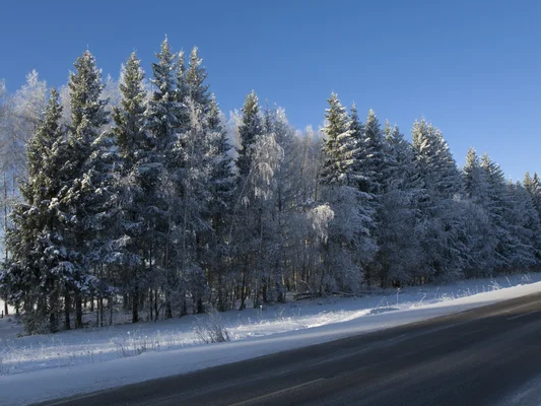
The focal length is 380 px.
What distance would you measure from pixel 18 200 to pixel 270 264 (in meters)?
15.0

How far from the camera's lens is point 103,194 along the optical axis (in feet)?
67.5

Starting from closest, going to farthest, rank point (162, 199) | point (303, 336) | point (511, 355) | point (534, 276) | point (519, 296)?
point (511, 355)
point (303, 336)
point (519, 296)
point (162, 199)
point (534, 276)

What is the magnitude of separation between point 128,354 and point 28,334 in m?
12.4

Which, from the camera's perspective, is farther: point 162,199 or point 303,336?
point 162,199

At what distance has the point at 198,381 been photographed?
6.77 m

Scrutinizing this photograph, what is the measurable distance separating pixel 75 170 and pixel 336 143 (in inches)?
737

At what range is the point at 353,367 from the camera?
23.7 feet

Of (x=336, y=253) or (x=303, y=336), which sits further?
(x=336, y=253)

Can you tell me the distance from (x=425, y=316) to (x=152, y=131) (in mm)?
18786

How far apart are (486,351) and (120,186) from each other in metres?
18.2

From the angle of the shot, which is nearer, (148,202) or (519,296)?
(519,296)

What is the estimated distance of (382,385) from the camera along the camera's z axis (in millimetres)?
6066

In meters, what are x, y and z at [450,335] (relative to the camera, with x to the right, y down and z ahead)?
(4.58, 3.38, 9.99)

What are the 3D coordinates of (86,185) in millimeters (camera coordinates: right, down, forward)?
(-9580, -925, 19731)

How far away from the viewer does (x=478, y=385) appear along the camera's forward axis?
19.5 feet

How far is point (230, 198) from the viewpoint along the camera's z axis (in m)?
26.6

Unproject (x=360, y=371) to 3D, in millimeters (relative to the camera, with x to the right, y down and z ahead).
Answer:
(1604, 3008, 6910)

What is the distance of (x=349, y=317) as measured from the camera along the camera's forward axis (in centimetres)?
1673

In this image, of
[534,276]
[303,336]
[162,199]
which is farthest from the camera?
[534,276]

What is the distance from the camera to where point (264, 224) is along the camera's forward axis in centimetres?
2566

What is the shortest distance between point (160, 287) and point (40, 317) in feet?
20.1

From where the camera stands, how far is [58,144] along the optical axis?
65.6ft
